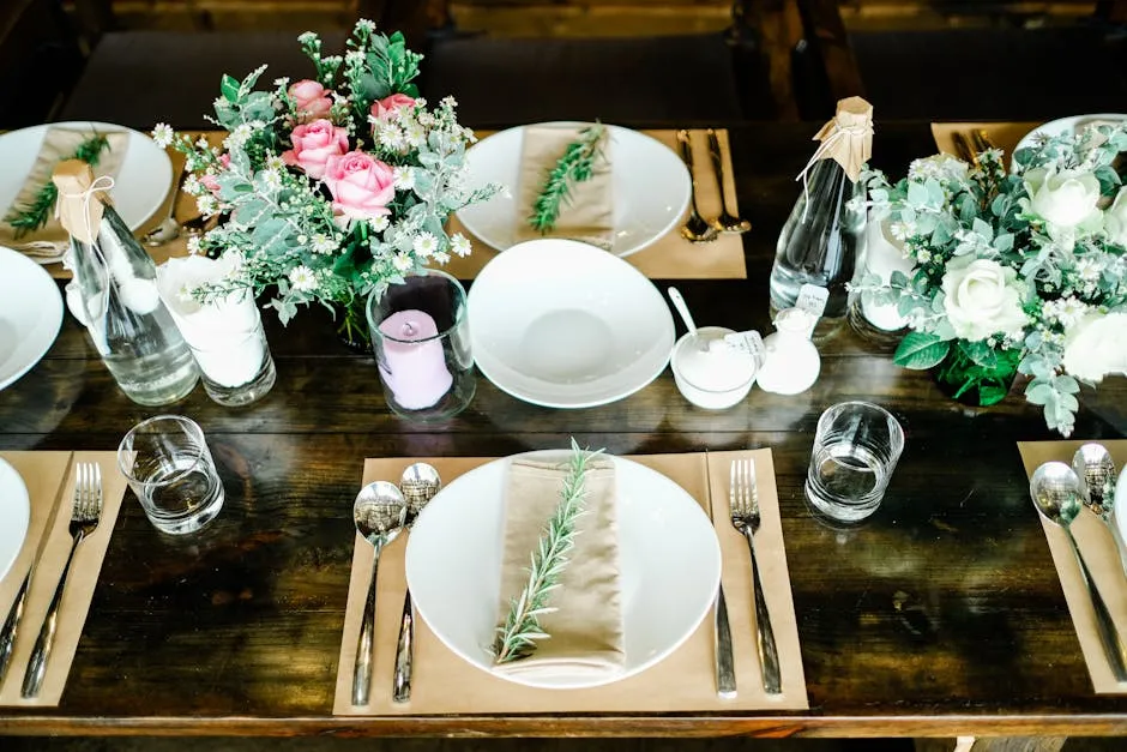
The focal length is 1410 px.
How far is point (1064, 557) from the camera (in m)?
1.194
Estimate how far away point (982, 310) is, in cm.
112.0
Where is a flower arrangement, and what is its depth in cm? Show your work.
Location: (331, 180)
Opposite edges: (192, 290), (453, 103)
Size in pixels = √((453 - 192)² + (290 - 103)²) = 321 px
Real size ≈ 26.4 cm
Depth = focal length · real size / size in pixels = 1410 · 26.4 / 321 = 116.0 cm
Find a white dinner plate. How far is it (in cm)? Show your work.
Location: (644, 554)
Opposite edges: (407, 564), (718, 566)
Size in pixels = √((718 - 407)² + (566 - 564)²) = 311 px
Real size ≈ 25.8 cm
Depth = focal length · real size / size in pixels = 1410 · 25.8 / 311 = 117.0 cm
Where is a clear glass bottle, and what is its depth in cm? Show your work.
Location: (120, 294)
Opposite edges: (62, 162), (166, 402)
Size in pixels = √((166 - 62)² + (402 - 162)²) = 262 px
Real size ≈ 23.4 cm
Depth = focal length · real size / size in pixels = 1410 · 23.4 / 262 = 125.9 cm
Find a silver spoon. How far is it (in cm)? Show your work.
Location: (416, 500)
Opposite edges: (399, 702), (421, 462)
Size in pixels = √((421 - 399)² + (702 - 462)²) = 241 px
Real size ≈ 20.9 cm
Depth = focal length · real size / size in pixels = 1410 · 20.9 / 241 = 122.3 cm
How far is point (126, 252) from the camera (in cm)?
125.2
